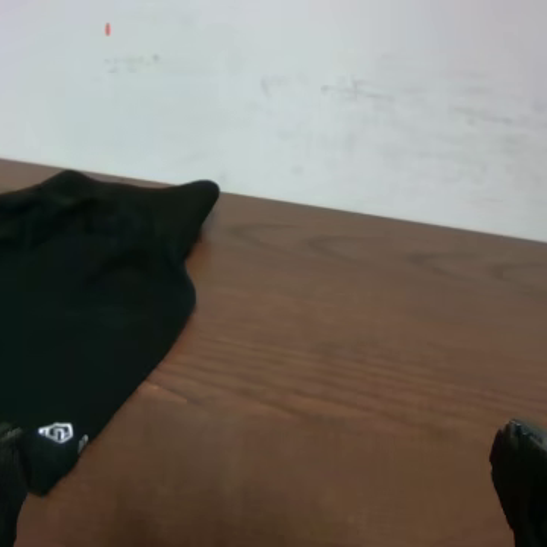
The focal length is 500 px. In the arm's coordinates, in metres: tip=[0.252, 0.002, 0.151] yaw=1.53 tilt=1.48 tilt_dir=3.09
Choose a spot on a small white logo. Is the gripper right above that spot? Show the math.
Small white logo: at (58, 432)
Spot straight below the gripper: below the picture
Gap right in the picture ≈ -0.090 m
Gap up in the picture ≈ 0.124 m
Picture right, in the arm's axes = (cos(yaw), sin(yaw)) = (cos(1.53), sin(1.53)) = (0.041, 0.999)
Picture up, in the arm's axes = (-sin(yaw), cos(yaw)) = (-0.999, 0.041)
Move = gap right × picture right + gap up × picture up = -0.090 × (0.041, 0.999) + 0.124 × (-0.999, 0.041) = (-0.128, -0.085) m
Goal = tip + move = (0.252, 0.002) + (-0.128, -0.085) = (0.124, -0.083) m
Length of the move = √((-0.128)² + (-0.085)²) = 0.154 m
Lined up (within 0.02 m)? 0.154 ≥ 0.02, so no
